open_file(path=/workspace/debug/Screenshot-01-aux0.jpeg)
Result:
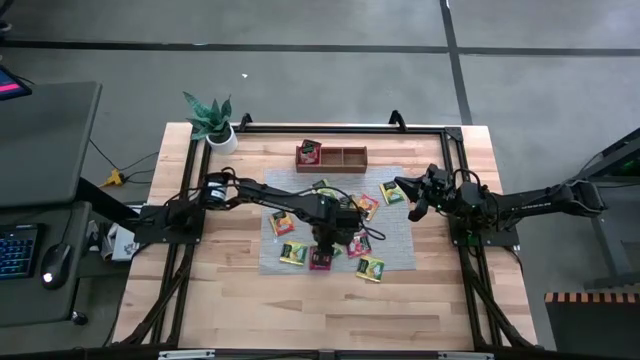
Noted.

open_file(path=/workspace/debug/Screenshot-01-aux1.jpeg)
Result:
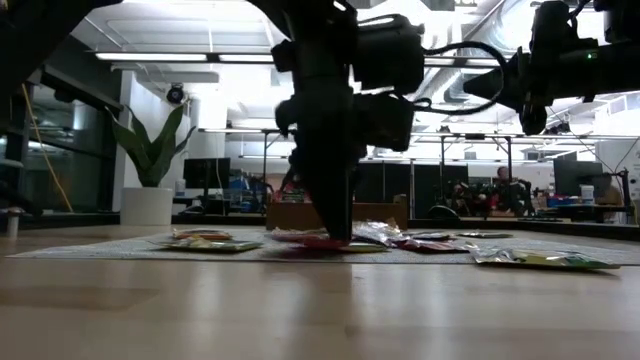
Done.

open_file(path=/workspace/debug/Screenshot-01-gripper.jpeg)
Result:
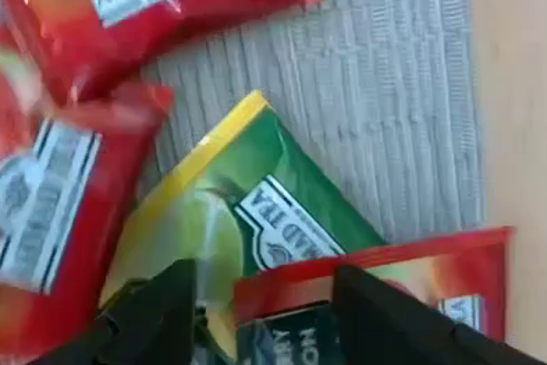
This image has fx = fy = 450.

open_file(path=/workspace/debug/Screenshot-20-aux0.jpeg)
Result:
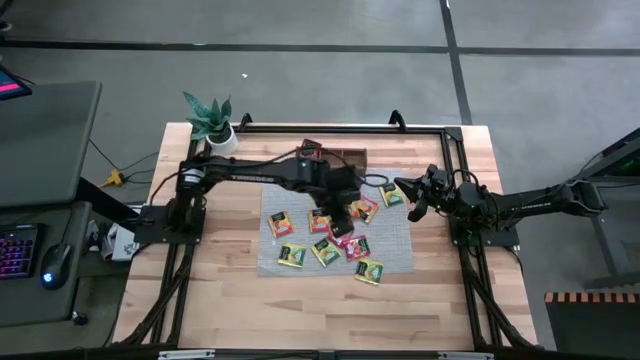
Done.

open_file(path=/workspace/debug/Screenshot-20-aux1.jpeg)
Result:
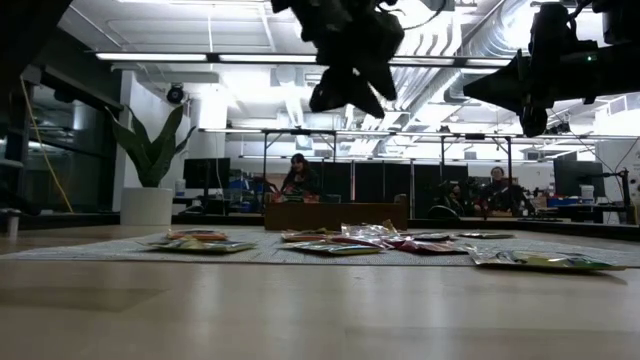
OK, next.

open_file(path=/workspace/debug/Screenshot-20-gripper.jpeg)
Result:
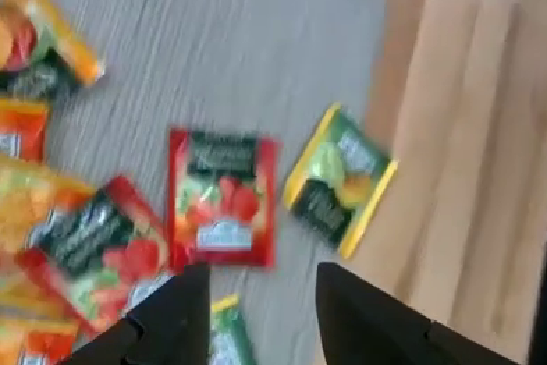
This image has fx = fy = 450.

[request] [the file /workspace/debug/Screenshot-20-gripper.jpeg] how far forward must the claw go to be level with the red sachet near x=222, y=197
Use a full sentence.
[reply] The gripper's remaining advance to be level with the red sachet near x=222, y=197 is 14.4 cm.
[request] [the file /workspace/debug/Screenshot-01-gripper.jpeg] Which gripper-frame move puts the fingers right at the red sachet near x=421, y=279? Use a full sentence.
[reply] Expressed in the hand's own frame, the displacement to the red sachet near x=421, y=279 is 3.7 cm to the right, 0.1 cm up and 0.2 cm forward.
